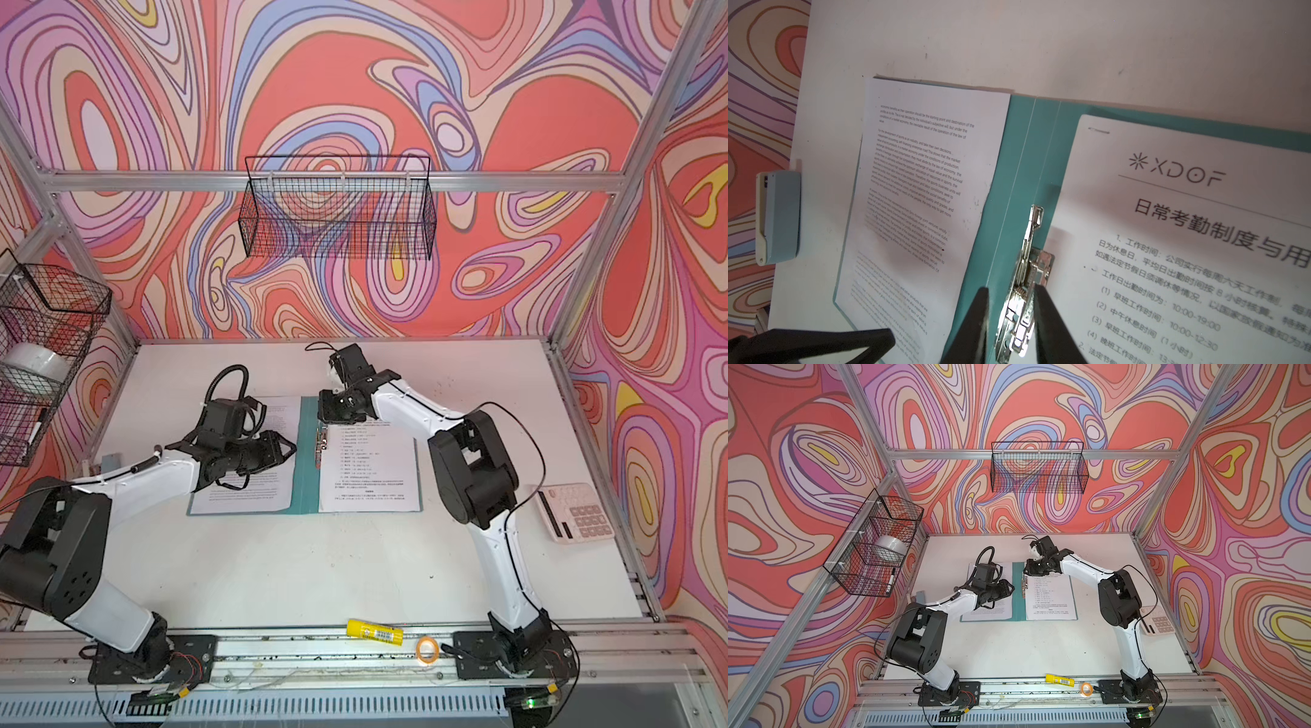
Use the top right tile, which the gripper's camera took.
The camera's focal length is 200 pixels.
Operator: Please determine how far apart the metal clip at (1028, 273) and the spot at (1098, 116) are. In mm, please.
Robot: around 118 mm
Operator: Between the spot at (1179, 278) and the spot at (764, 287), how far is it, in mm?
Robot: around 742 mm
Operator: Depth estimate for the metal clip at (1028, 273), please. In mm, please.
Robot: around 157 mm
